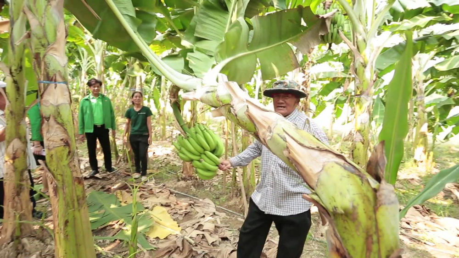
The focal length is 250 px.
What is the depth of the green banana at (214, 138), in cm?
181.1
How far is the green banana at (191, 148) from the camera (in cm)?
177.1
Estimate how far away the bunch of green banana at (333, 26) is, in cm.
215.4
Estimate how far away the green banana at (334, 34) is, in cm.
214.3
